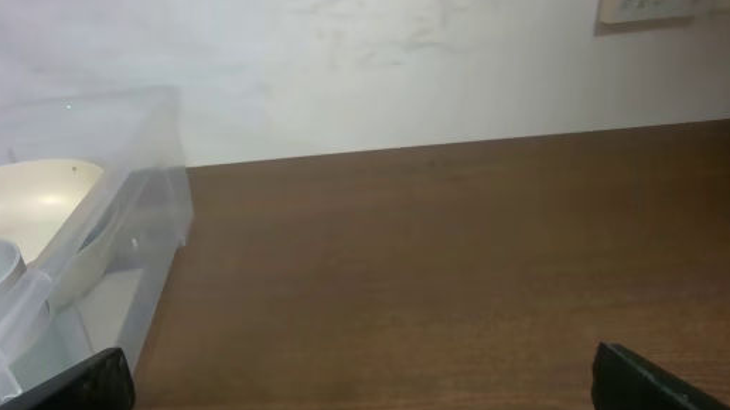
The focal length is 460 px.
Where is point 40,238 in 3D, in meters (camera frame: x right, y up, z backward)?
(-0.308, -0.032, -0.423)

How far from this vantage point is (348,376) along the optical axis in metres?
0.300

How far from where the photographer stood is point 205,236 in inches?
18.12

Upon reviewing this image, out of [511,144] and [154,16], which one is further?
[511,144]

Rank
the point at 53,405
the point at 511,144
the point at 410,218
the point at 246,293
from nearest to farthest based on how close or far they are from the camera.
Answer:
the point at 53,405, the point at 246,293, the point at 410,218, the point at 511,144

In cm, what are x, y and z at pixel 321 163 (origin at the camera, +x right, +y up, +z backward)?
(-5.6, 5.4, -59.4)

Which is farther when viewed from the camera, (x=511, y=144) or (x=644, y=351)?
(x=511, y=144)

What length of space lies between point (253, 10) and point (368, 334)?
39.5 centimetres

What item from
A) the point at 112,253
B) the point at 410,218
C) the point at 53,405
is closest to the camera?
the point at 53,405

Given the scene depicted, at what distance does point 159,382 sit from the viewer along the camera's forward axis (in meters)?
0.305

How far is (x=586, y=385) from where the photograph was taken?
0.932 feet

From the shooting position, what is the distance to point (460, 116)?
600 millimetres

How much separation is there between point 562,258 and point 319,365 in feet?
0.735

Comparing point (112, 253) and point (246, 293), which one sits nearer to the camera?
point (112, 253)

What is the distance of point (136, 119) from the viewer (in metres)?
0.458

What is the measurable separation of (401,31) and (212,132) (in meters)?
0.270

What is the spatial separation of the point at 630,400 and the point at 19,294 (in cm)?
21.3

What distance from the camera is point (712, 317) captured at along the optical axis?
324 millimetres

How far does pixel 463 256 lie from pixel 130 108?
35.5cm

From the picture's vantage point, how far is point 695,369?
0.946ft

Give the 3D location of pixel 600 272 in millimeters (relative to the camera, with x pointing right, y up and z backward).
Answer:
(189, -54, -373)

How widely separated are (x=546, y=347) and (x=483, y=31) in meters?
0.384

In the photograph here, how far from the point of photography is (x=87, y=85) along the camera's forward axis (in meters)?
0.556
